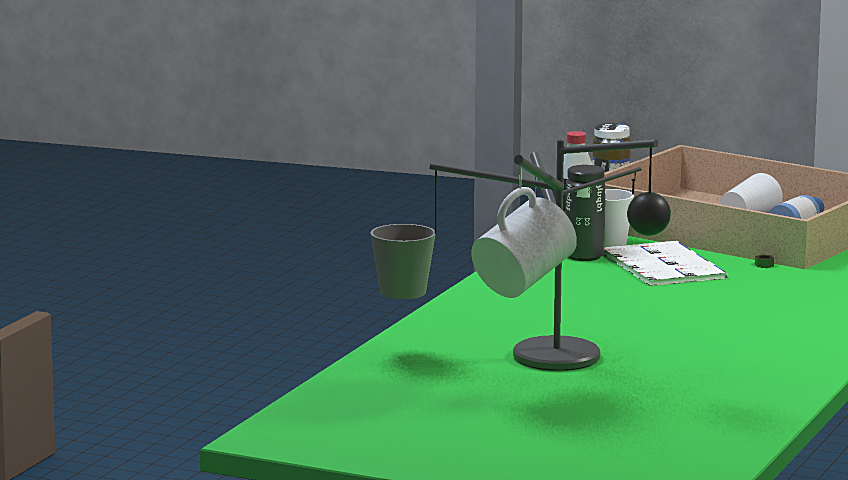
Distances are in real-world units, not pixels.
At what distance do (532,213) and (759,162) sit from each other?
102.5 cm

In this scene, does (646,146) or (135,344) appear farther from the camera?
(135,344)

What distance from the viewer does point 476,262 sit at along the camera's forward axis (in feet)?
11.829

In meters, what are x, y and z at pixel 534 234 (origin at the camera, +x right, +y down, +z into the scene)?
(0.142, -0.007, 3.569)

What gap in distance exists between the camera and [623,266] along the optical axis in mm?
4187

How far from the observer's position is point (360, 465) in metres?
3.363

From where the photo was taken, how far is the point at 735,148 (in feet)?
23.410

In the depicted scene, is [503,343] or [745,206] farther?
[745,206]

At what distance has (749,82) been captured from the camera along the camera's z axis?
7079mm

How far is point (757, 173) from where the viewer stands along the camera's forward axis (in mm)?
4453

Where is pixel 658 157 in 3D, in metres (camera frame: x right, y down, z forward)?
(0.383, -0.135, 4.554)

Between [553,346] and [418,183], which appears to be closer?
[553,346]

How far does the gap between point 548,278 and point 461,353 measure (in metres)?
0.384

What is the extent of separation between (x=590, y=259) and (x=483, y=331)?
1.282 feet

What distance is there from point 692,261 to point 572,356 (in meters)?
0.517

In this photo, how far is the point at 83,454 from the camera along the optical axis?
5.332 m

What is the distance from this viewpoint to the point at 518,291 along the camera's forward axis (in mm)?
3576
